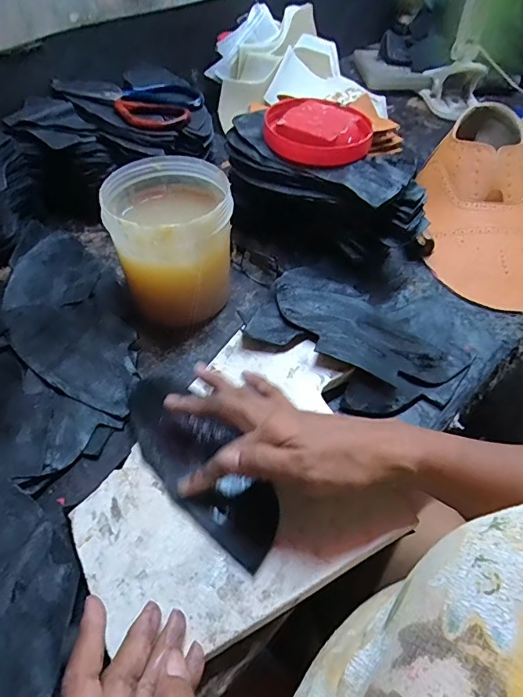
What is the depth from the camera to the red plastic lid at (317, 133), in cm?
52.9
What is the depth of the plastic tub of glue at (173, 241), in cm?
47.6
